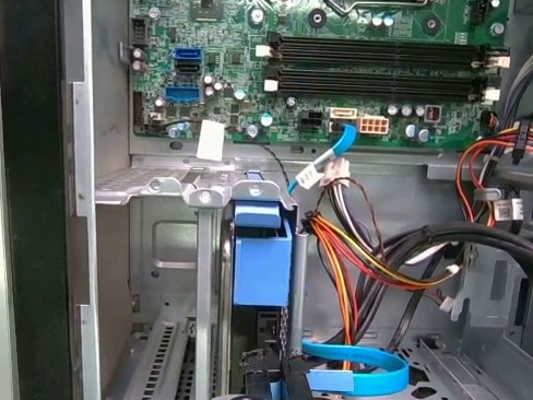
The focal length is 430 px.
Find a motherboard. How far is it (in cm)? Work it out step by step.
Pixel: (284, 42)
Opposite edges: (130, 45), (502, 45)
Size in pixels = 502 - 130 = 372 px
Real size ≈ 24.8 cm
Distance = focal length × real size / size in pixels = 430 × 24.8 / 372 = 28.7 cm
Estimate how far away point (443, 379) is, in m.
0.287
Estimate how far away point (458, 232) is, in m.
0.256
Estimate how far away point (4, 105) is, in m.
0.138
